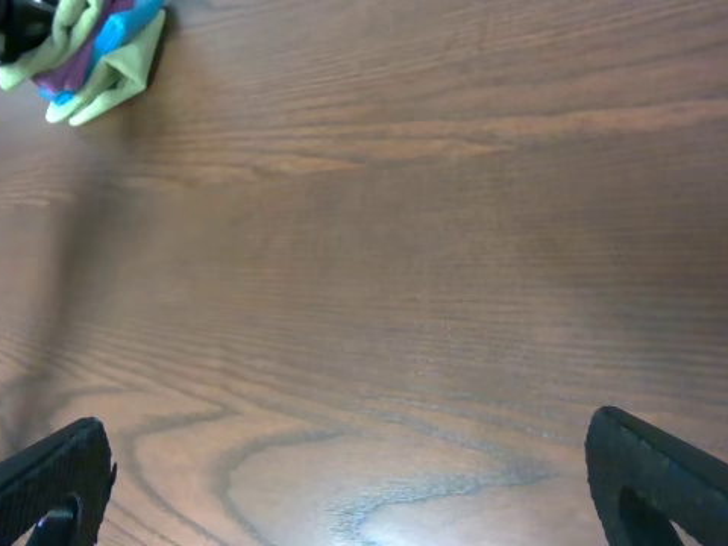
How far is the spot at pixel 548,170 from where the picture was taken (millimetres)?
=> 287 mm
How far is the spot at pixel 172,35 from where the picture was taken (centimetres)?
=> 54.7 cm
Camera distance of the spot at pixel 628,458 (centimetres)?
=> 8.1 cm
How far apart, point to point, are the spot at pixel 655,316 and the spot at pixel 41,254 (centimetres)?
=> 55.4 cm
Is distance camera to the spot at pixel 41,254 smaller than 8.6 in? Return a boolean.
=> False
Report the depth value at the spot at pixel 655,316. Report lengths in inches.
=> 9.3 in
